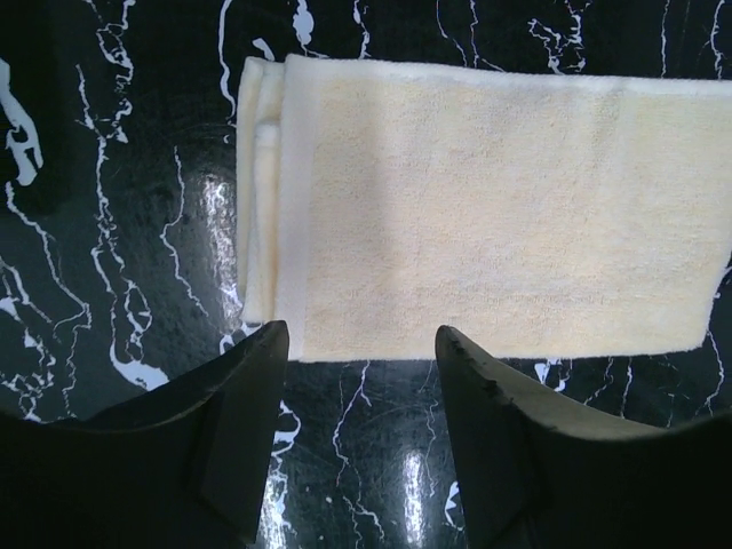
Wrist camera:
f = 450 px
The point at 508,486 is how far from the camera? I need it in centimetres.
8.1
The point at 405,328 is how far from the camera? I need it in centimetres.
21.3
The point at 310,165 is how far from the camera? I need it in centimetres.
18.8
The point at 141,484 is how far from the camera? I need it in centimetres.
5.6
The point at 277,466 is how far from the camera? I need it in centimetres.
25.5
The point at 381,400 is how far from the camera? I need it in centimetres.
24.8
